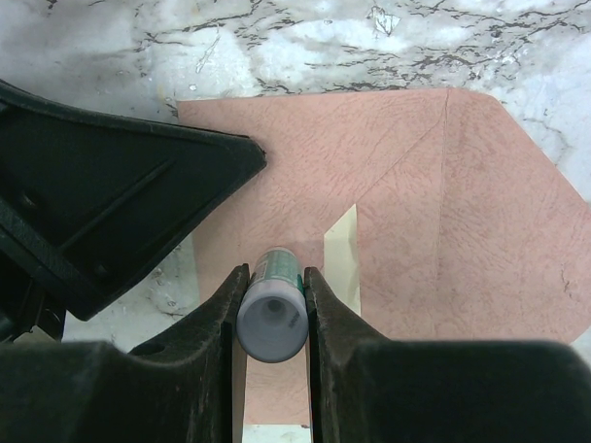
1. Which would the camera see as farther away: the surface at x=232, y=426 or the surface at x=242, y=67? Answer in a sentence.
The surface at x=242, y=67 is farther.
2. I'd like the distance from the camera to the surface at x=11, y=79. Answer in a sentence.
I'd say 16.3cm.
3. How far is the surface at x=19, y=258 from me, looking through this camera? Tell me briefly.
10.8cm or so.
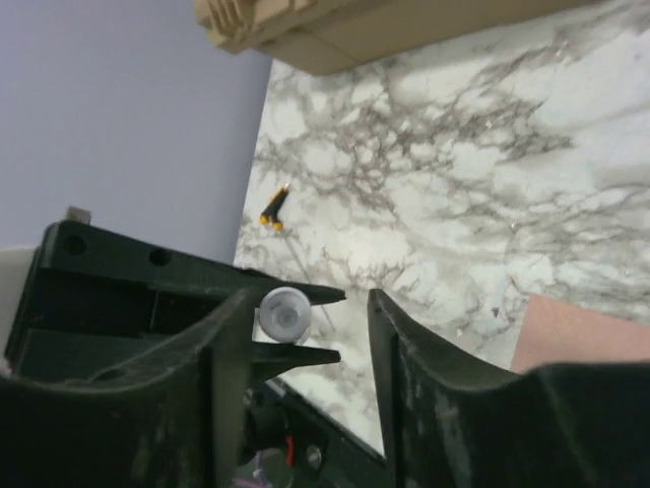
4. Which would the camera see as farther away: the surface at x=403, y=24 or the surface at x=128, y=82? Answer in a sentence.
The surface at x=128, y=82 is farther.
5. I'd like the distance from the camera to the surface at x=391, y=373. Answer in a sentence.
I'd say 10.8cm.
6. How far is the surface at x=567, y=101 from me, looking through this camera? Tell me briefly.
36.8cm or so.
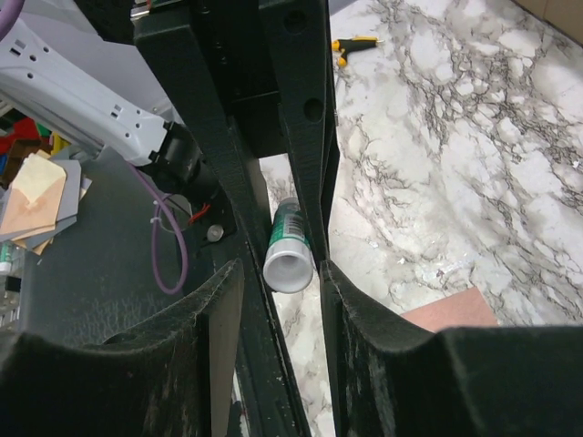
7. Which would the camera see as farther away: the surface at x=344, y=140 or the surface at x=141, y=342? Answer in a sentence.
The surface at x=344, y=140 is farther.
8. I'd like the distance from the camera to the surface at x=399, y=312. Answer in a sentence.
I'd say 41.7cm.
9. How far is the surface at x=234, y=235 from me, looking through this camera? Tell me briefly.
55.3cm or so.
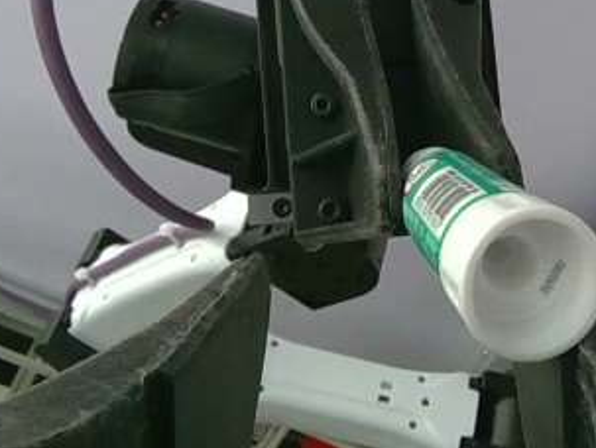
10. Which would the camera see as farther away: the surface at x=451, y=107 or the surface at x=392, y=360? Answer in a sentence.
The surface at x=392, y=360 is farther.
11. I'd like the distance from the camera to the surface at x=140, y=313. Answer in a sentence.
I'd say 47.9cm.
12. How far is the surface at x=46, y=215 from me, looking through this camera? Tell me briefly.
81.2cm or so.
